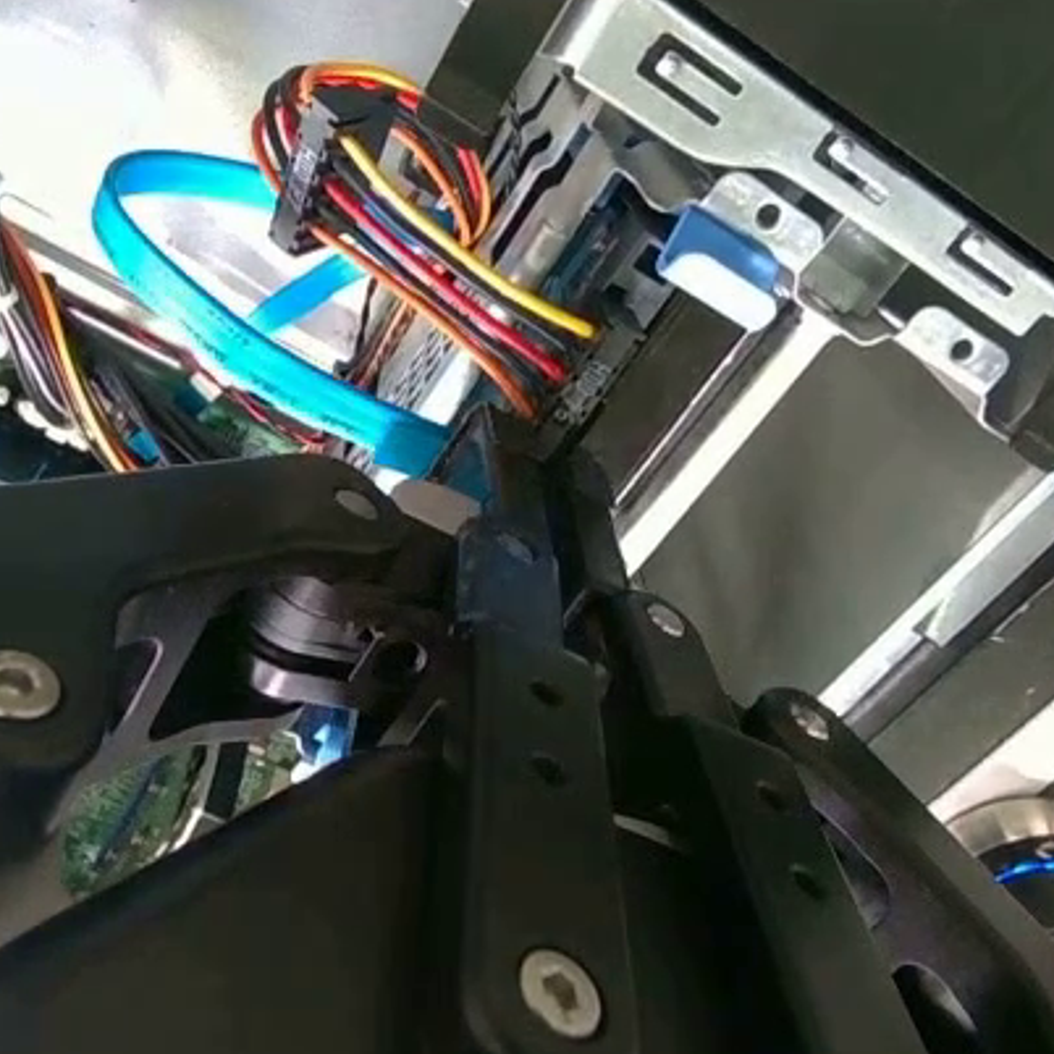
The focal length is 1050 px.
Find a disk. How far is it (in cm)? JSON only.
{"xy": [724, 260], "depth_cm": 13.7}
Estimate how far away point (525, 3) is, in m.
0.115
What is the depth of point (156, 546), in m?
0.090
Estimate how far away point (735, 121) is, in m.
0.121
